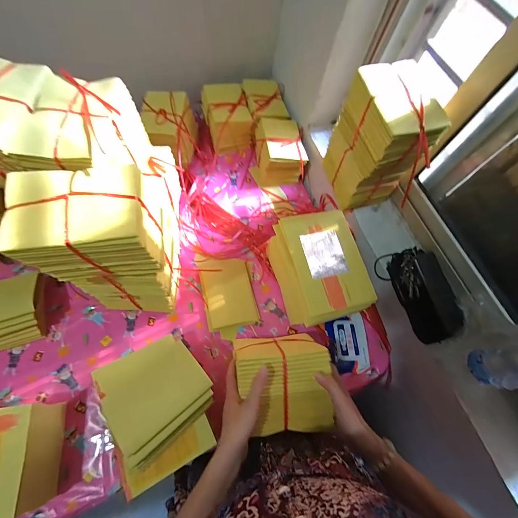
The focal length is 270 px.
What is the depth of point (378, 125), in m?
0.553
